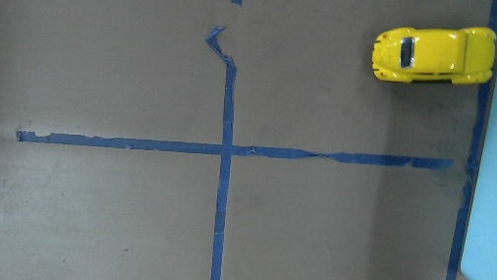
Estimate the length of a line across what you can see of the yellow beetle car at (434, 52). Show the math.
Real size ≈ 4.2 cm
Endpoints: (434, 29), (434, 80)
Size in pixels = 80 - 29 = 51 px
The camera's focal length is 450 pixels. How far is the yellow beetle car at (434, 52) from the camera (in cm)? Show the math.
Depth = focal length * real size / size in pixels = 450 * 4.2 / 51 = 37.1 cm
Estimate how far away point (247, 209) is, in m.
0.457
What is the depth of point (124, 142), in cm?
45.0
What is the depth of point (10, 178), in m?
0.462
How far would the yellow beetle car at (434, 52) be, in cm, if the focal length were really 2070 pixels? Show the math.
Depth = focal length * real size / size in pixels = 2070 * 4.2 / 51 = 170.5 cm
